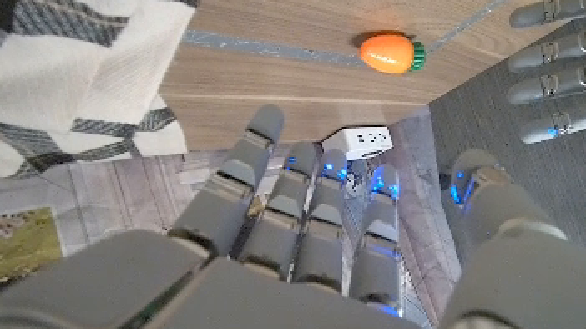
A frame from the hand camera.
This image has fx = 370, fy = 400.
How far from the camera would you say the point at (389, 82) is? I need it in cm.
I'd estimate 57 cm.

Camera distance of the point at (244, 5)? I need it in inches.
The point at (244, 5) sits about 13 in away.

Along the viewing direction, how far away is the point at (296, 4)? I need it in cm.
About 33 cm from the camera.

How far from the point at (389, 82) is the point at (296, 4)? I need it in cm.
My estimate is 28 cm.

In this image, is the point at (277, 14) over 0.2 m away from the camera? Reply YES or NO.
YES

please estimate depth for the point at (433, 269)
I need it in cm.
Roughly 82 cm from the viewpoint.

